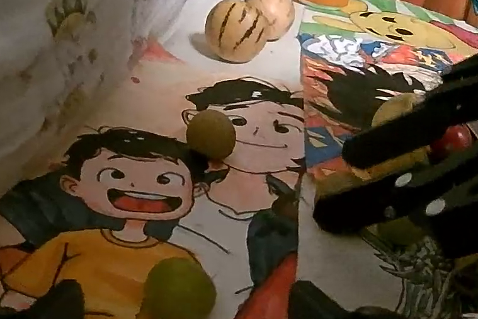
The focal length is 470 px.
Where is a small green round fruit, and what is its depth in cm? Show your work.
Location: (179, 297)
Edges: (144, 289), (215, 297)
Apparent span = sqrt((215 - 144)^2 + (297 - 289)^2) = 71 px
Physical span ≈ 2.6 cm
Distance = focal length * physical span / apparent span = 470 * 2.6 / 71 = 17.2 cm
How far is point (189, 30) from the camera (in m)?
0.414
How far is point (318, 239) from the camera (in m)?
0.207
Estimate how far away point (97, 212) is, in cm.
21.0
